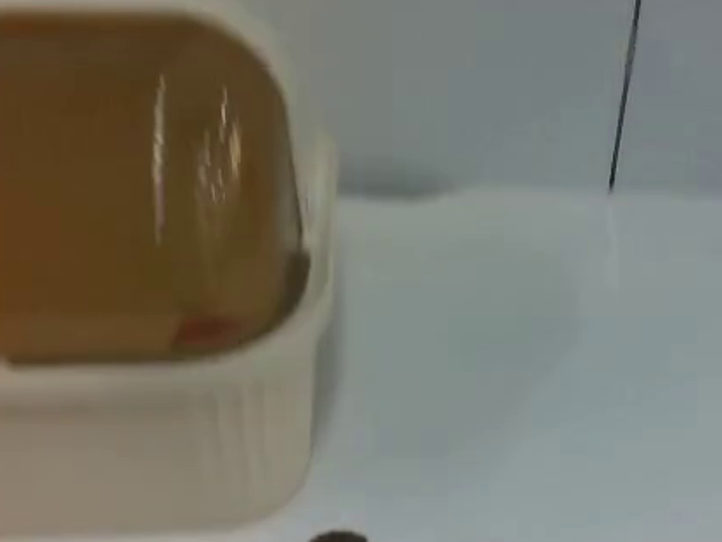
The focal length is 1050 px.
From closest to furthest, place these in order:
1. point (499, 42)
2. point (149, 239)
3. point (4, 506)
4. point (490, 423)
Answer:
point (149, 239) → point (4, 506) → point (490, 423) → point (499, 42)

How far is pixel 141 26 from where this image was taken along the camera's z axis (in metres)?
0.503

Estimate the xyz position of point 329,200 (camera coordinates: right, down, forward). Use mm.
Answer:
(-17, -39, 586)

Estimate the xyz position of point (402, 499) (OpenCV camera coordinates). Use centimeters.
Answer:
(2.3, 12.8, 58.2)

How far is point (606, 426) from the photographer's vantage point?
0.624m

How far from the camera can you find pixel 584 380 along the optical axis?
2.162ft

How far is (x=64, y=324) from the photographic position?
1.595 ft

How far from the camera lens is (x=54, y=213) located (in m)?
0.489

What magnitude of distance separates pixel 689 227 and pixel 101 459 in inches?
19.05

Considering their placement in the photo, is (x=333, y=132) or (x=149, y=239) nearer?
(x=149, y=239)

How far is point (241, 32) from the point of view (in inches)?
20.07

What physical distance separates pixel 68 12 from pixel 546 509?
13.81 inches

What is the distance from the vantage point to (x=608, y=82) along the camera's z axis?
0.788 m

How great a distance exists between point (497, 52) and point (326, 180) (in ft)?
0.830

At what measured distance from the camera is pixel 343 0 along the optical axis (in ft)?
2.549

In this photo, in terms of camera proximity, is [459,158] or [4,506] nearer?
[4,506]

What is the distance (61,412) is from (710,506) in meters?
0.345

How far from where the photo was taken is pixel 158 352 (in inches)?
19.05

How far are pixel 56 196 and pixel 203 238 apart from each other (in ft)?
0.226

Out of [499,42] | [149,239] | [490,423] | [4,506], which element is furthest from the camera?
[499,42]

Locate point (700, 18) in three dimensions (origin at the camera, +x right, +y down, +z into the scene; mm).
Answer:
(240, -179, 749)

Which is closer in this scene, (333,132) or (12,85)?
(12,85)

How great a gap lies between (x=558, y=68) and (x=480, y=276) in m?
0.170
